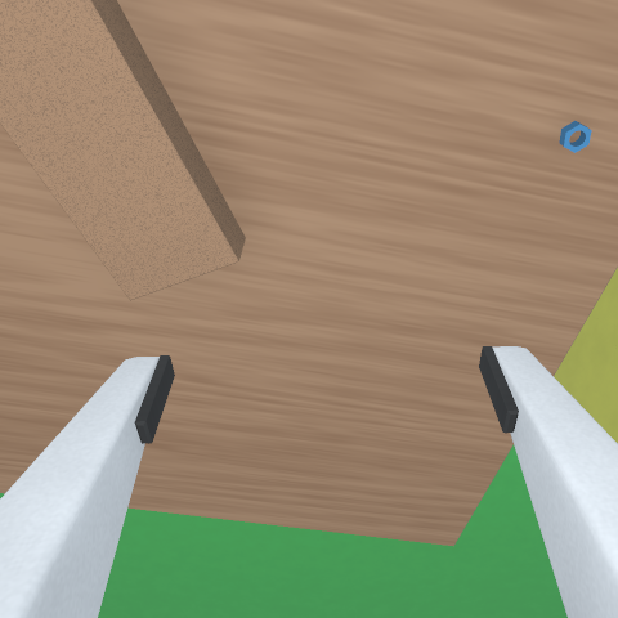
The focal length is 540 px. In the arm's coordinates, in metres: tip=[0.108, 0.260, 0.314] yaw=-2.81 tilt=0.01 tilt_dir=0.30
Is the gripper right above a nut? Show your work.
Nut: pixel (580, 142)
Where the gripper would land: (329, 77)
Offset right in the image ≈ 0.161 m
Offset up in the image ≈ -0.042 m
Image right, in the arm's axes = (cos(yaw), sin(yaw)) = (cos(-2.81), sin(-2.81)) = (-0.946, -0.326)
Image up, in the arm's axes = (-sin(yaw), cos(yaw)) = (0.326, -0.946)
Move = offset right * image right + offset up * image up = 0.161 * (-0.946, -0.326) + (-0.042) * (0.326, -0.946) = (-0.166, -0.013) m
Target = tip + move = (0.108, 0.260) + (-0.166, -0.013) = (-0.058, 0.247) m
Distance to move = sqrt((-0.166)^2 + (-0.013)^2) = 0.167 m
Lined up (within 0.02 m)? 0.167 >= 0.02, so no
